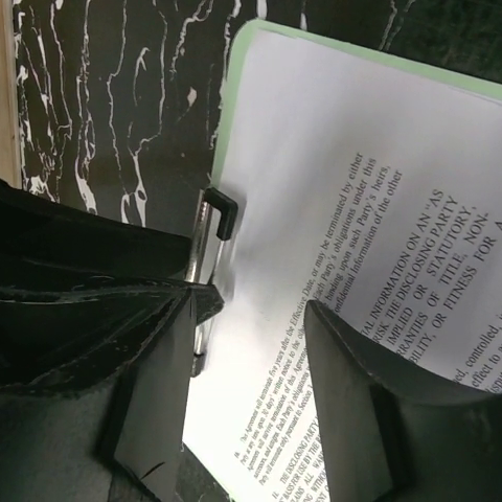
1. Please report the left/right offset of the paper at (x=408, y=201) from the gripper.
right: 47 millimetres
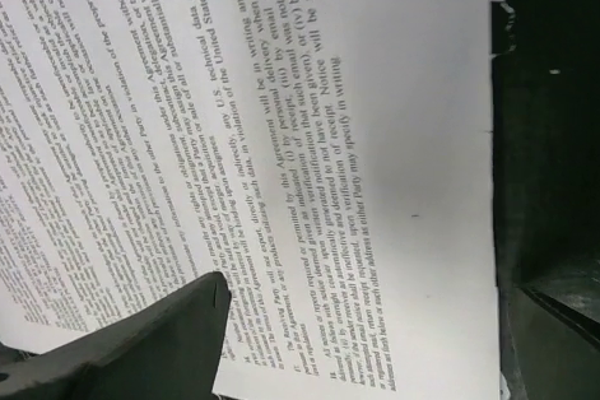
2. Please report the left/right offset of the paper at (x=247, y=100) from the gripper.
left: 36 millimetres
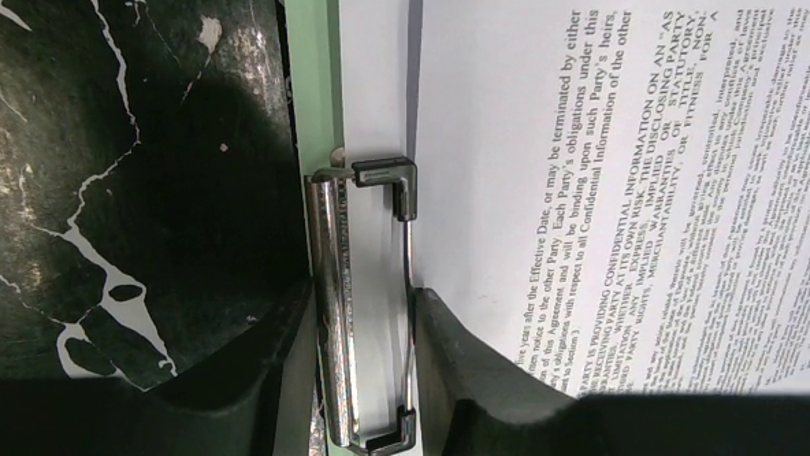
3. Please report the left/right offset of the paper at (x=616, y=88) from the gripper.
right: 71 millimetres
